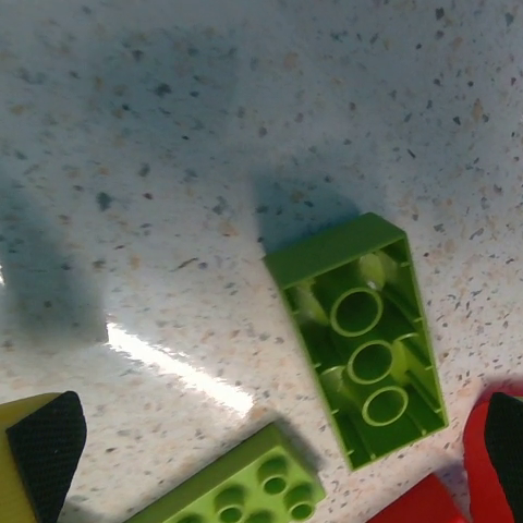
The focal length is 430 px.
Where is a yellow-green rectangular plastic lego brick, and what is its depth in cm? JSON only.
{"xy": [362, 340], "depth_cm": 10.6}
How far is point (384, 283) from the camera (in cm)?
11.6
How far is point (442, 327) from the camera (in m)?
0.137
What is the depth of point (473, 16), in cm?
10.3
